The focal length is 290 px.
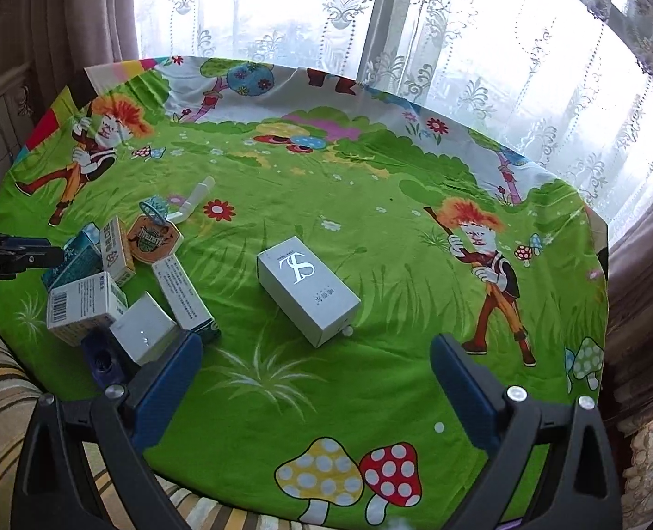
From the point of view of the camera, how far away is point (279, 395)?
0.656 feet

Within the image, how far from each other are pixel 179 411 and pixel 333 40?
701mm

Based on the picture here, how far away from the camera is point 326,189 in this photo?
35.6 cm

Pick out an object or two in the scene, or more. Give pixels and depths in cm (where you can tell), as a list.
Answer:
- wide window (405, 33)
- green cartoon-printed cloth (359, 194): 36.2 cm
- grey box (308, 290): 21.8 cm

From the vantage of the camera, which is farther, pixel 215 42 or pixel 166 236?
pixel 215 42

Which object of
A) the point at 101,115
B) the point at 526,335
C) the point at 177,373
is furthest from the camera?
the point at 101,115

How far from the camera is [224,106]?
460 mm

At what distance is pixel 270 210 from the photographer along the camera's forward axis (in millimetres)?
316

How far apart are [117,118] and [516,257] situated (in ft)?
2.222

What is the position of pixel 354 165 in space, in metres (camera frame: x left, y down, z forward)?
(-0.042, -0.147, 0.403)

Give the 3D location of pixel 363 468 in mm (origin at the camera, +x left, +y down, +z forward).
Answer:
(-29, 156, 176)

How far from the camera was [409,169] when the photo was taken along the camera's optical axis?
17.01 inches

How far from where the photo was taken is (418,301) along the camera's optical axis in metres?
0.277

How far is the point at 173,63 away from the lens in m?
0.429

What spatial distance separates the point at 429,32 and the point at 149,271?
2.090 ft

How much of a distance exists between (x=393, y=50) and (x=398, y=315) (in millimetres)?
531

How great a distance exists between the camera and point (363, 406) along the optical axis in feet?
0.677

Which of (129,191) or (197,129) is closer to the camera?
(129,191)
